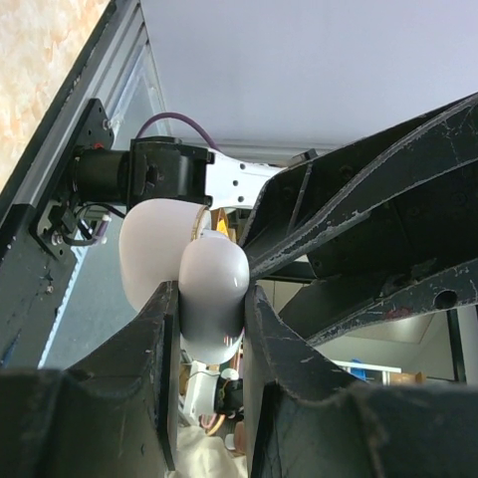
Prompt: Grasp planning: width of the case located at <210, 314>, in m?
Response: It's about 0.02 m across.

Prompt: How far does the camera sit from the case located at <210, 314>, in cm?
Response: It's roughly 13 cm from the lens.

